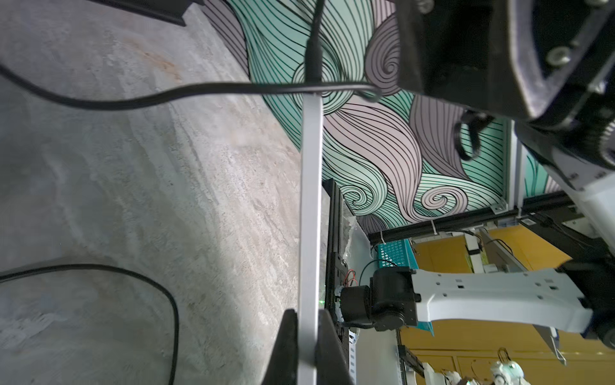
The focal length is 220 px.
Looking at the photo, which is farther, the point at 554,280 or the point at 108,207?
the point at 554,280

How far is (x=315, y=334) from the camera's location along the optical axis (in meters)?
0.07

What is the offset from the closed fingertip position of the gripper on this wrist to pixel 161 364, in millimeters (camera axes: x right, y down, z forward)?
(-111, 73, 73)

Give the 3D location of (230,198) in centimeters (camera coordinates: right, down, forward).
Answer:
(-9.2, 0.3, 27.2)

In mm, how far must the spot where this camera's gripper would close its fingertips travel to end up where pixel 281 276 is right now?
236

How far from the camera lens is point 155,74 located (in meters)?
0.23

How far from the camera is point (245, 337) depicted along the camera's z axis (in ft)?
0.79

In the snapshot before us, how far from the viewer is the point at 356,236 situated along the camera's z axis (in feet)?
2.17

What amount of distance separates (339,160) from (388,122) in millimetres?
151

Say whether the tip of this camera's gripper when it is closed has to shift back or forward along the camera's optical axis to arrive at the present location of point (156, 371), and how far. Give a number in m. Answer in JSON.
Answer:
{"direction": "forward", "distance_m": 0.070}

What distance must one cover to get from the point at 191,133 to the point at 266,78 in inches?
10.55

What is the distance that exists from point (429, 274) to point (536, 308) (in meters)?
0.13

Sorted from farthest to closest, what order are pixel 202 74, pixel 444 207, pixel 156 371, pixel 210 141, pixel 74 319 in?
pixel 444 207
pixel 202 74
pixel 210 141
pixel 156 371
pixel 74 319

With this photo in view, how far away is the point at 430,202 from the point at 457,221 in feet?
0.37

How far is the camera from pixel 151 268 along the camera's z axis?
180 millimetres

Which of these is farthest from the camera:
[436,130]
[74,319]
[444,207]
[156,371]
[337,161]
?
[444,207]

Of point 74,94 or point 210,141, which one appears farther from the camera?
point 210,141

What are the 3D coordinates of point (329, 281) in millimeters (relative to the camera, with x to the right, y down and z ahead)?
(54, 164, 441)

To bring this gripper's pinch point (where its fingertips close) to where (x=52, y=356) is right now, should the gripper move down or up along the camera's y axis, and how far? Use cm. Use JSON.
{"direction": "down", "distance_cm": 3.8}

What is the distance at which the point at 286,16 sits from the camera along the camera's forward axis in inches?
15.06

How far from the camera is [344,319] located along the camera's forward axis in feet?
1.34

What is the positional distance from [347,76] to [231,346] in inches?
18.09

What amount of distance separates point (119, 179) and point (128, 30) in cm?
15.4

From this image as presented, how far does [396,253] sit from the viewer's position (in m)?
0.75

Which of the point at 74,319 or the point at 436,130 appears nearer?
the point at 74,319

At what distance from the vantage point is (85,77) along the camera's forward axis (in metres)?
0.18

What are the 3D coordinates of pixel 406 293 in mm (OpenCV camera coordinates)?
(170, 149, 354)
